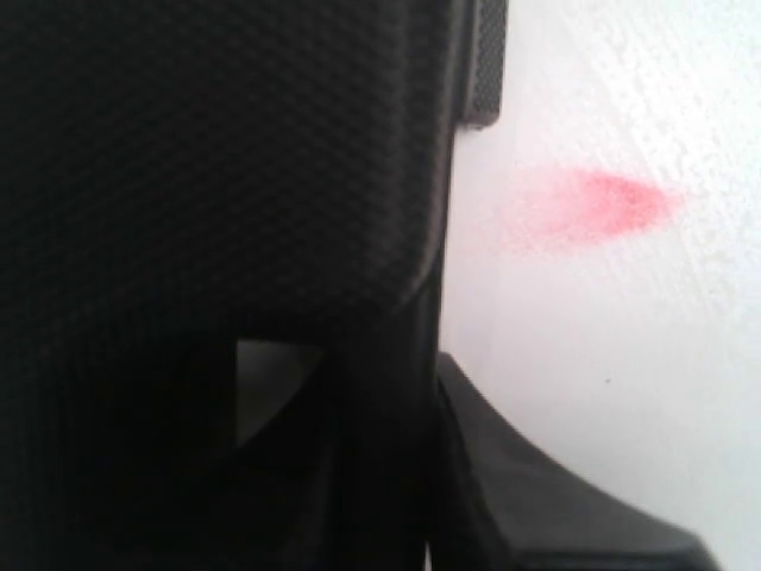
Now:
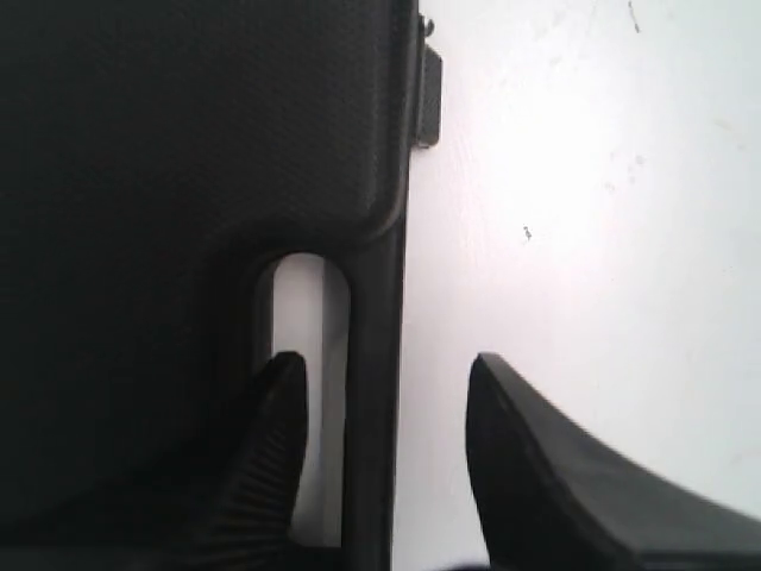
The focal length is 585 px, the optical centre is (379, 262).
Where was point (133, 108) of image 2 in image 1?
out of view
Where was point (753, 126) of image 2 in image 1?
out of view
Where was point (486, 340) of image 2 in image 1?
out of view
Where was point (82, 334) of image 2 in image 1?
out of view
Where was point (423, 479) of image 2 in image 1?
out of view
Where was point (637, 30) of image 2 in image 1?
out of view
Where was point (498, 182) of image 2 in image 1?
out of view
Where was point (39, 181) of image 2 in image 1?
out of view
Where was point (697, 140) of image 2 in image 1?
out of view
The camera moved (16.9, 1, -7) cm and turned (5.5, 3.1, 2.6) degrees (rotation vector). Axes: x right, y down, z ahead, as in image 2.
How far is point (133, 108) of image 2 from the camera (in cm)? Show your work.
Match in image 1: out of view, so can't triangulate
Depth ≈ 13.2 cm
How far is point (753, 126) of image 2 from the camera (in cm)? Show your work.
Match in image 1: out of view, so can't triangulate
Depth ≈ 18.3 cm
